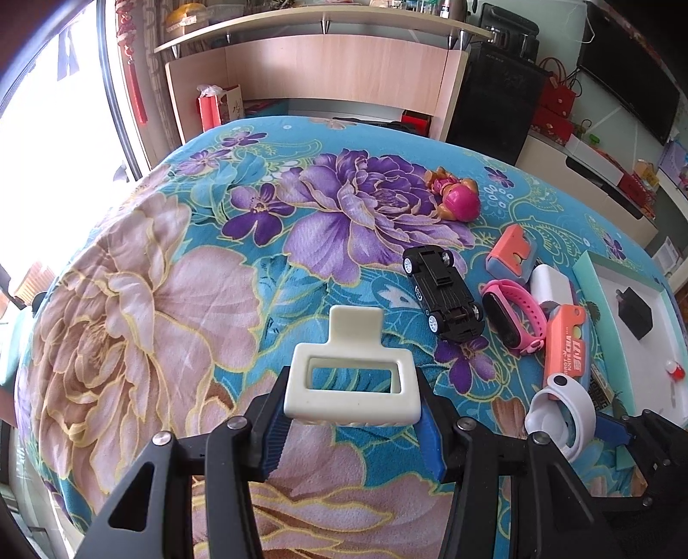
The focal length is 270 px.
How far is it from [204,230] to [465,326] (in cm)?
21.6

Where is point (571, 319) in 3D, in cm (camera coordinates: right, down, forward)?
(16.1, 1.2, 14.1)

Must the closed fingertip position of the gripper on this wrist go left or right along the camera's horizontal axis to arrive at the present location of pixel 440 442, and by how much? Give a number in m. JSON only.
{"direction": "right", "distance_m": 0.029}

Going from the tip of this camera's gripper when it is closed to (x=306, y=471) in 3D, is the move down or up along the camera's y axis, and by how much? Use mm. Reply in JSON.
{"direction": "down", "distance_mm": 53}

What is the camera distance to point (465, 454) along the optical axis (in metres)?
0.07

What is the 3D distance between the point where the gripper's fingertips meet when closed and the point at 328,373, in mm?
21

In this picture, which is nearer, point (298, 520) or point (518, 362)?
point (298, 520)

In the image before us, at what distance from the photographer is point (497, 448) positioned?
0.06 meters

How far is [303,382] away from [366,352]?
3.0cm

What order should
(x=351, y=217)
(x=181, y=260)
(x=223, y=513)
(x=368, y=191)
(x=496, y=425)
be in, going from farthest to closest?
1. (x=368, y=191)
2. (x=351, y=217)
3. (x=181, y=260)
4. (x=496, y=425)
5. (x=223, y=513)

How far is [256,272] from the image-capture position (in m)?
0.18

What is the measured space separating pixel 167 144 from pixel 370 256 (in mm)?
1491

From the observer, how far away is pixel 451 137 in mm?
1011

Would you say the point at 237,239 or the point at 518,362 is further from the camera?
the point at 237,239

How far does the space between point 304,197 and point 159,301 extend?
15.8cm

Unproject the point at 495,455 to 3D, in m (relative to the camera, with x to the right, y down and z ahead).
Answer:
(0.044, 0.045, 0.060)

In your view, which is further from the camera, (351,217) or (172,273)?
(351,217)

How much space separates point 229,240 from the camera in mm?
199

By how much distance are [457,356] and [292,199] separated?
0.19m

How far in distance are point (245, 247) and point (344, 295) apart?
9.1cm

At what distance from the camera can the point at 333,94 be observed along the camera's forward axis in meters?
1.08

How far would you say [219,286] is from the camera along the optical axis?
173mm

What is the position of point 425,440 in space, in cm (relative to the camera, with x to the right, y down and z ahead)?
(2.7, 4.9, 8.2)

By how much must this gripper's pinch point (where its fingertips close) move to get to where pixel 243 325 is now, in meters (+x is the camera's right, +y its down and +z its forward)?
(-0.067, -0.021, 0.028)

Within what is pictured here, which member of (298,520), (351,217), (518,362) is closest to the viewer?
(298,520)

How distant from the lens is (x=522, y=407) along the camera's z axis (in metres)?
0.14

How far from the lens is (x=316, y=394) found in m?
0.09
